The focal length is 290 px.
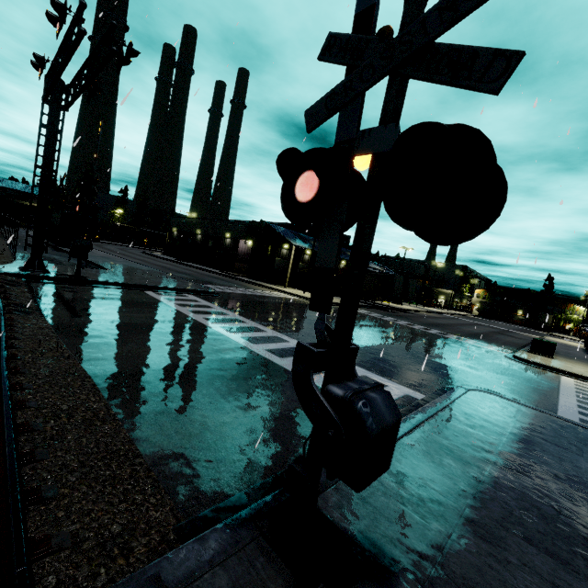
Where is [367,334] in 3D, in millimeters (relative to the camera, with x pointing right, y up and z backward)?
(4165, -2331, -16766)

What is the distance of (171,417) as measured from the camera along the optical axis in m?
4.98

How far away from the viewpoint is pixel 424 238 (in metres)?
2.59

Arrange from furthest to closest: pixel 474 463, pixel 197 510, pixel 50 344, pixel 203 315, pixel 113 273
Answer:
pixel 113 273 > pixel 203 315 > pixel 50 344 > pixel 474 463 > pixel 197 510

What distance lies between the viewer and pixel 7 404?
3883mm

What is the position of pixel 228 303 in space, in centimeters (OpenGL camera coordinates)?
(-399, -59, -1784)

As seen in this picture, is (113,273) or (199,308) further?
(113,273)

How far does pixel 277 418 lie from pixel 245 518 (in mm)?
2661

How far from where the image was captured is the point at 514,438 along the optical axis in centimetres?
627

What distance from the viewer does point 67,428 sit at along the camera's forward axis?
4020 millimetres

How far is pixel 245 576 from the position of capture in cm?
247

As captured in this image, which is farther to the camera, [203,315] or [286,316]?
[286,316]

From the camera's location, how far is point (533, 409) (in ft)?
27.9

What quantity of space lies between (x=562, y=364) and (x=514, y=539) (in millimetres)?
21478

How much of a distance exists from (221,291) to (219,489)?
65.4 feet

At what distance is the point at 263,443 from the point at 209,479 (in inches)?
44.9

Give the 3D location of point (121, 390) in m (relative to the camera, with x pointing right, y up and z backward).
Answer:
(-3.24, -1.81, -5.54)

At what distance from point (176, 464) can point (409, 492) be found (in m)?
3.13

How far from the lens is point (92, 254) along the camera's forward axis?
28625mm

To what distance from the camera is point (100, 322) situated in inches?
364

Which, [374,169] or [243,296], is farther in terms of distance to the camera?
[243,296]

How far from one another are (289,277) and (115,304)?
3360 cm

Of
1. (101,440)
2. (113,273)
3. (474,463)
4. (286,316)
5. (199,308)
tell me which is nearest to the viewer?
(101,440)
